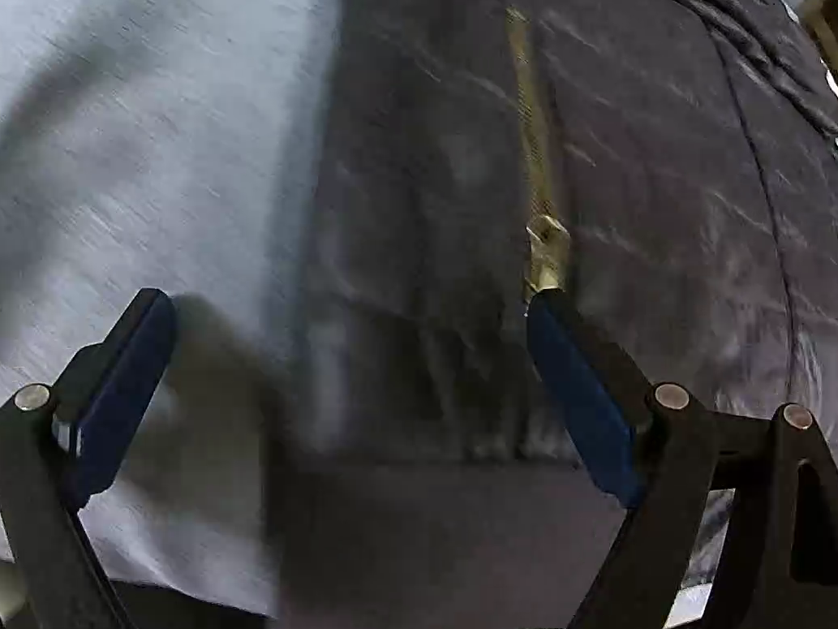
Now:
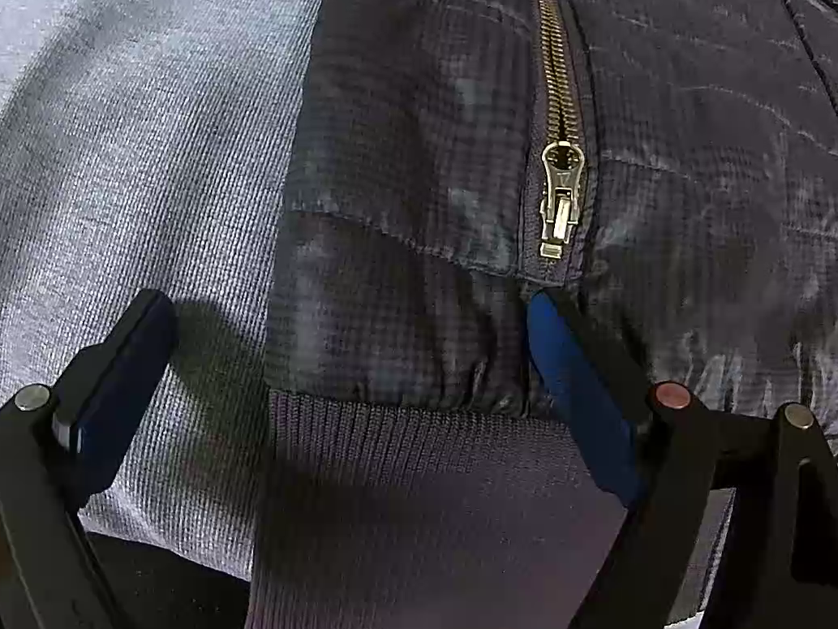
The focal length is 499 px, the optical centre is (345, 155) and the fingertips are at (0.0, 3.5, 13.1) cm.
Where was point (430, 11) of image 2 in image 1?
[429, 88]
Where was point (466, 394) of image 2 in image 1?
[465, 449]
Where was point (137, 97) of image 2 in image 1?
[133, 149]
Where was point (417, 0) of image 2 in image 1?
[418, 77]
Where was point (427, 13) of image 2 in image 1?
[427, 90]
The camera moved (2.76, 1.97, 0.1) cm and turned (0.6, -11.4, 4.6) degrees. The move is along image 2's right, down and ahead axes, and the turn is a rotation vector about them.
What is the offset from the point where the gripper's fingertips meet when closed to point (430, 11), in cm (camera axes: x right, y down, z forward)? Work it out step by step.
Match in image 1: (429, 88)
Lens distortion: small
Without the rotation = (429, 88) rotated by (-0.6, 11.4, -4.6) degrees = (530, 79)
Disparity in x = 530 - 430 = 100 px
Pixels from centre = 530 - 345 = 185 px
Depth = (focal length * move right - pixels from centre * move ahead) / disparity = (499 * 2.76 - 185 * 0.1) / 100 = (1377.24 - 18.5) / 100 = 1358.74 / 100 = 13.6 cm
Right of the camera ≈ 2.4 cm
Down from the camera ≈ -4.1 cm
Offset = (right, down, depth) - fingertips = (2.4, -4.1, 13.6) - (0.0, 3.5, 13.1) = (2.4, -7.6, 0.5) cm
Would closing now pinch that exact spot? no
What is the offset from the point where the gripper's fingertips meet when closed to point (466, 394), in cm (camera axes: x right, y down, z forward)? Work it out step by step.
Match in image 1: (465, 449)
Lens distortion: too large to triangulate
Estimated depth ≈ 9.4 cm
Right of the camera ≈ 2.5 cm
Down from the camera ≈ 5.0 cm
Offset = (right, down, depth) - fingertips = (2.5, 5.0, 9.4) - (0.0, 3.5, 13.1) = (2.5, 1.5, -3.7) cm
Would closing now pinch that exact spot? maybe
